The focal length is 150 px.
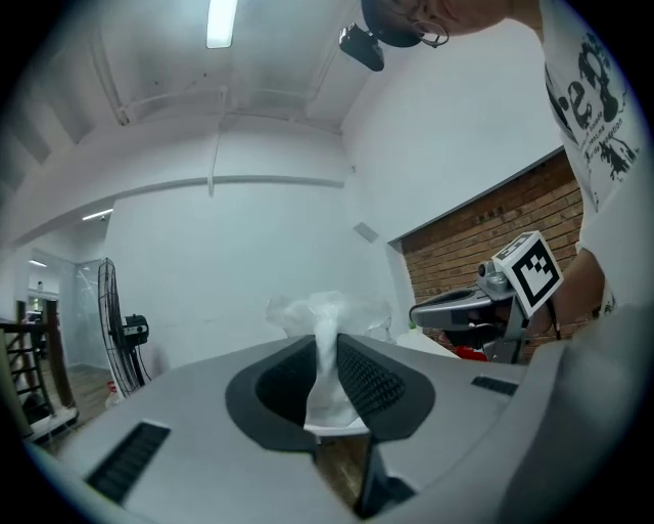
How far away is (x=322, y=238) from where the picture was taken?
1463 millimetres

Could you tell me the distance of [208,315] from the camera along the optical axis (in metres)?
0.947

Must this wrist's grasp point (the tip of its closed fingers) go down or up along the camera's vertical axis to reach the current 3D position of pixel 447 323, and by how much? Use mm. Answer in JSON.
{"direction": "down", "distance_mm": 23}

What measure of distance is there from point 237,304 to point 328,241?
3.175ft

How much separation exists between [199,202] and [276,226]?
75.4 cm

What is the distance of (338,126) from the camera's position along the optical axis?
6.417 feet

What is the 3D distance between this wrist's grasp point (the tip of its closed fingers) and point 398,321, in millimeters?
1570

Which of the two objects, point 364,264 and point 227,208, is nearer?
point 227,208

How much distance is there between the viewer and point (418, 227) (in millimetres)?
1208

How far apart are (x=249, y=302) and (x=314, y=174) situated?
1.420 m

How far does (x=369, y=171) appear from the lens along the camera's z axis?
1.603m

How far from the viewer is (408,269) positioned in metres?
1.554

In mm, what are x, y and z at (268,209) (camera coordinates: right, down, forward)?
(-554, -462, 1329)

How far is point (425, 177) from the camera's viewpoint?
1.048m

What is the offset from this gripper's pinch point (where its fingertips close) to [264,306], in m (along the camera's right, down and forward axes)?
(-0.510, 0.314, 1.014)

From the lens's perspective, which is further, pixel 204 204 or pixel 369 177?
pixel 369 177

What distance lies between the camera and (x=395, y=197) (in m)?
1.348

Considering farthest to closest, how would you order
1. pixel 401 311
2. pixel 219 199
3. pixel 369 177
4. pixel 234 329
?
1. pixel 369 177
2. pixel 401 311
3. pixel 219 199
4. pixel 234 329

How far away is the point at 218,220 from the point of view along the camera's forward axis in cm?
113.2

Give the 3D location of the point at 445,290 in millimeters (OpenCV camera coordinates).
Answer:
(1049, 277, 1185)

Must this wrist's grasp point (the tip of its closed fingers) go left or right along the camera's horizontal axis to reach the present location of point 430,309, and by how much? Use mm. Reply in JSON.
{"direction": "right", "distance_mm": 116}

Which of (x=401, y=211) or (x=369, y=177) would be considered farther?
(x=369, y=177)

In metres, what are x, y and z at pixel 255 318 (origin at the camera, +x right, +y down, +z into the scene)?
(-0.556, 0.455, 1.076)

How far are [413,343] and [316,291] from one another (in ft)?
2.751

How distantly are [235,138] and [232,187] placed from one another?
2.255ft

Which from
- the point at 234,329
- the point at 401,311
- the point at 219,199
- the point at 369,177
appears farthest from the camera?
the point at 369,177

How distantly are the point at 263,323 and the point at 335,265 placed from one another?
2.638 ft
